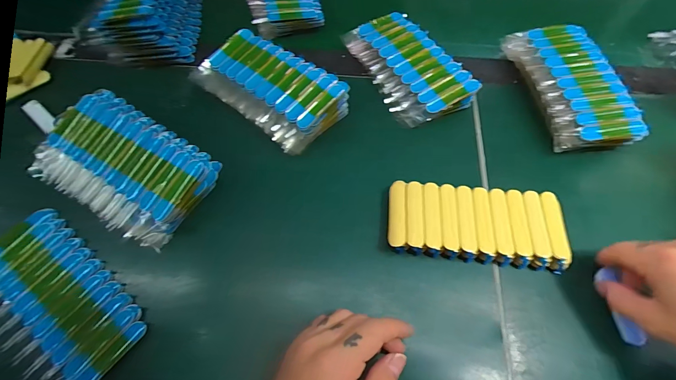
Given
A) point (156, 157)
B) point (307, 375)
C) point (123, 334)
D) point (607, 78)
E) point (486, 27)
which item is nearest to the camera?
point (307, 375)

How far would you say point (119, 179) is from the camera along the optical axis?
29.8 cm

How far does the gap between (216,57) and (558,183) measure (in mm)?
388

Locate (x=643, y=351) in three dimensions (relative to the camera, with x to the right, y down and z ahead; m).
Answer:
(0.260, 0.137, 0.285)

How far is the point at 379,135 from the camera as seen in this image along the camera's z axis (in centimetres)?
36.8

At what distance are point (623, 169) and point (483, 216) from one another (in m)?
0.181

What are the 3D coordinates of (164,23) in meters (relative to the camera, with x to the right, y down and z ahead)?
(-0.195, -0.188, 0.377)

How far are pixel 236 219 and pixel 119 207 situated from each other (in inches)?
5.67

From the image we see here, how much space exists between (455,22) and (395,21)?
5.447ft

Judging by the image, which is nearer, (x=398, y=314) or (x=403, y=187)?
(x=398, y=314)

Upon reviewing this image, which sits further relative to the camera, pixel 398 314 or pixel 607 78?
pixel 607 78

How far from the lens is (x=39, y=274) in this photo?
303 mm

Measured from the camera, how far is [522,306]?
28.9 cm

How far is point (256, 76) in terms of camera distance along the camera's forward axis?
0.359m

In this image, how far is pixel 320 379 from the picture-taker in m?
0.208

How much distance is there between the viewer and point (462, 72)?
369 millimetres

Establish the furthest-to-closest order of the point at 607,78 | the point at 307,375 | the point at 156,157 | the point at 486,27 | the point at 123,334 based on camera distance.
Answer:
the point at 486,27 > the point at 607,78 > the point at 156,157 > the point at 123,334 > the point at 307,375

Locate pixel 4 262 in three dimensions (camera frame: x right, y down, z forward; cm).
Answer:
(-31.7, 7.0, 31.8)

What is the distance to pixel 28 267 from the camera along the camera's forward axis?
0.296 metres

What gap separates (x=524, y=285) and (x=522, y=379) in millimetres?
75

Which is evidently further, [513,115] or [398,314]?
[513,115]

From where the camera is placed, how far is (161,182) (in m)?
0.297

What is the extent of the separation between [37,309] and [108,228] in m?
0.095
